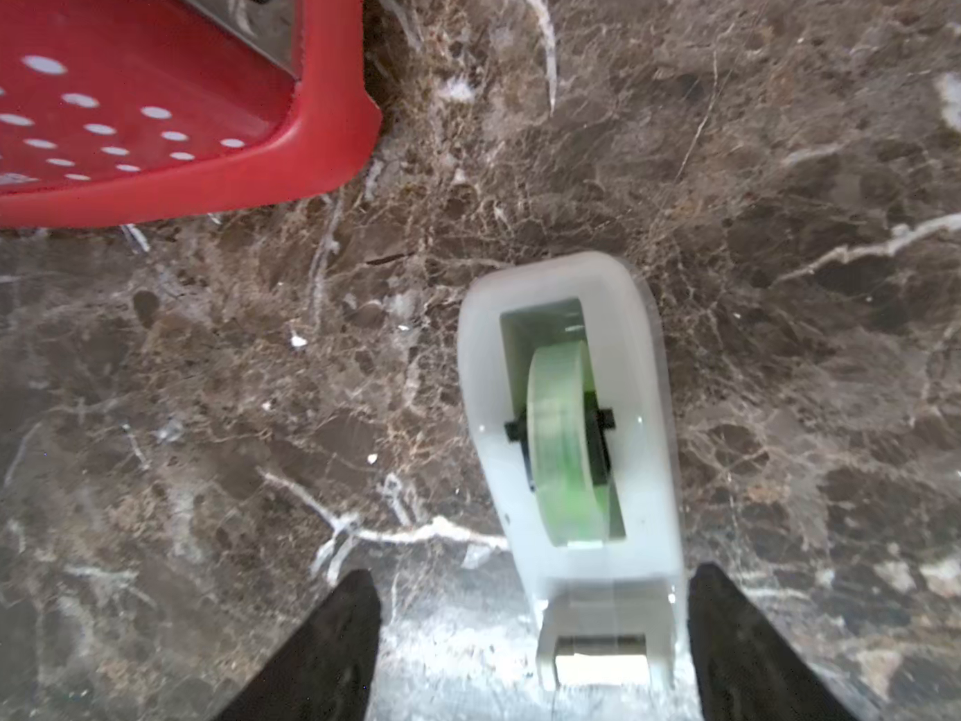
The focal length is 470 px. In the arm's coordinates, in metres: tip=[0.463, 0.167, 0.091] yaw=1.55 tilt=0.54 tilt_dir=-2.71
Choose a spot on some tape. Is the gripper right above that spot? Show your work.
Tape: at (571, 432)
Going straight down, the gripper lands at: (563, 536)
Offset right in the image ≈ 0.003 m
Offset up in the image ≈ 0.027 m
Image right, in the arm's axes = (cos(yaw), sin(yaw)) = (cos(1.55), sin(1.55)) = (0.021, 1.000)
Image up, in the arm's axes = (-sin(yaw), cos(yaw)) = (-1.000, 0.021)
Move = offset right * image right + offset up * image up = 0.003 * (0.021, 1.000) + 0.027 * (-1.000, 0.021) = (-0.027, 0.004) m
New position = tip + move = (0.463, 0.167) + (-0.027, 0.004) = (0.436, 0.171) m
Distance to move = sqrt((-0.027)^2 + 0.004^2) = 0.027 m
Lined up (within 0.02 m)? 0.027 >= 0.02, so no
